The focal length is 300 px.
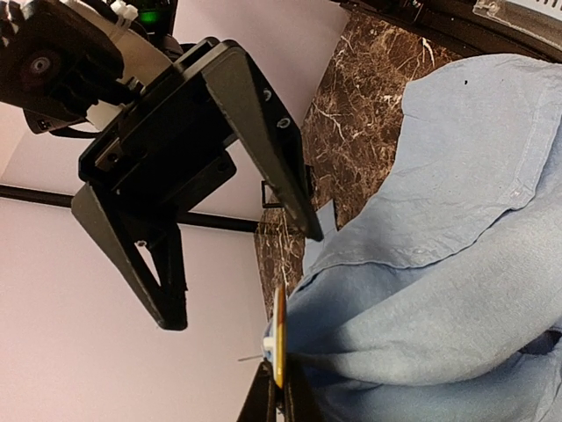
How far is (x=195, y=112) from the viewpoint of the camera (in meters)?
0.125

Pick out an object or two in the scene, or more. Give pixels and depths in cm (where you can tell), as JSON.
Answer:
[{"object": "brooch", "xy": [279, 338], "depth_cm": 8.1}, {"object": "light blue shirt", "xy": [457, 247]}]

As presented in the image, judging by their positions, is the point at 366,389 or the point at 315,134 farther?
the point at 315,134

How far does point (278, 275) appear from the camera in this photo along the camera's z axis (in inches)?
28.49

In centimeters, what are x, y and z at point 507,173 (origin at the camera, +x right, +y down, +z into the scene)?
(17.9, -2.9, 18.1)

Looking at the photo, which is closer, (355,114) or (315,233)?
(315,233)

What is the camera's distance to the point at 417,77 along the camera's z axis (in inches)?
13.77

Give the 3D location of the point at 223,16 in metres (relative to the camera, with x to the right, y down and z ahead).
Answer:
(-0.108, -0.424, 0.554)

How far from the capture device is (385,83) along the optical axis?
0.416 meters

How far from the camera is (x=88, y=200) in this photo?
121 mm

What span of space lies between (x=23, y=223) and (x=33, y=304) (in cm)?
29.6

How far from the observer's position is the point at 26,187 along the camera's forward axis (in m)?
0.763

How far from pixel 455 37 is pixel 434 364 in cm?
37.0

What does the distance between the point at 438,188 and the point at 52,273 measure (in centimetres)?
87.1

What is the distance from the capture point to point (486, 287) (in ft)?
0.305

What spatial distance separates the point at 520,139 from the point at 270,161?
21.7cm

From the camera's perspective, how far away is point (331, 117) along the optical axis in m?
0.573

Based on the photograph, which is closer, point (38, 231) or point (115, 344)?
point (115, 344)
